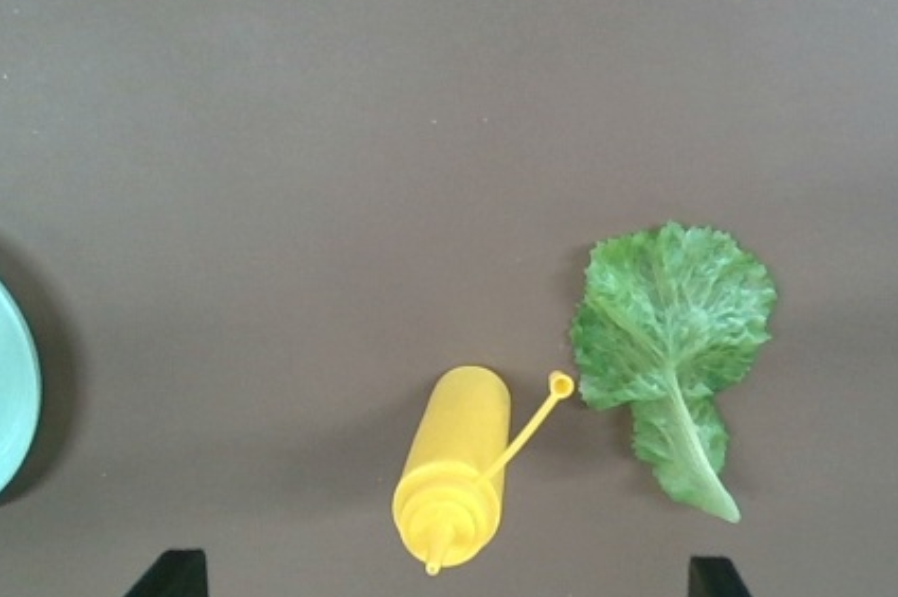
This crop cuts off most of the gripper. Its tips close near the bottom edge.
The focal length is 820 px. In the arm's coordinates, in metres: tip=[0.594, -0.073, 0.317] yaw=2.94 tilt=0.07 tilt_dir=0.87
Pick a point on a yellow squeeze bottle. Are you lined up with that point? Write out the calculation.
Yellow squeeze bottle: pixel (450, 494)
Spot straight below the gripper: (504, 280)
Gap right in the image ≈ -0.019 m
Gap up in the image ≈ -0.064 m
Image right, in the arm's axes = (cos(yaw), sin(yaw)) = (cos(2.94), sin(2.94)) = (-0.980, 0.200)
Image up, in the arm's axes = (-sin(yaw), cos(yaw)) = (-0.200, -0.980)
Move = gap right × image right + gap up × image up = -0.019 × (-0.980, 0.200) + (-0.064) × (-0.200, -0.980) = (0.031, 0.059) m
Goal = tip + move = (0.594, -0.073) + (0.031, 0.059) = (0.625, -0.014) m
Distance to move = √(0.031² + 0.059²) = 0.067 m
Lined up (within 0.02 m)? 0.067 ≥ 0.02, so no
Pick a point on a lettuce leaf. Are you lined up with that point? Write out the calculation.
Lettuce leaf: pixel (670, 316)
Spot straight below the gripper: (504, 280)
Gap right in the image ≈ 0.093 m
Gap up in the image ≈ -0.017 m
Image right, in the arm's axes = (cos(yaw), sin(yaw)) = (cos(2.94), sin(2.94)) = (-0.980, 0.200)
Image up, in the arm's axes = (-sin(yaw), cos(yaw)) = (-0.200, -0.980)
Move = gap right × image right + gap up × image up = 0.093 × (-0.980, 0.200) + (-0.017) × (-0.200, -0.980) = (-0.088, 0.035) m
Goal = tip + move = (0.594, -0.073) + (-0.088, 0.035) = (0.506, -0.038) m
Distance to move = √((-0.088)² + 0.035²) = 0.095 m
Lined up (within 0.02 m)? 0.095 ≥ 0.02, so no
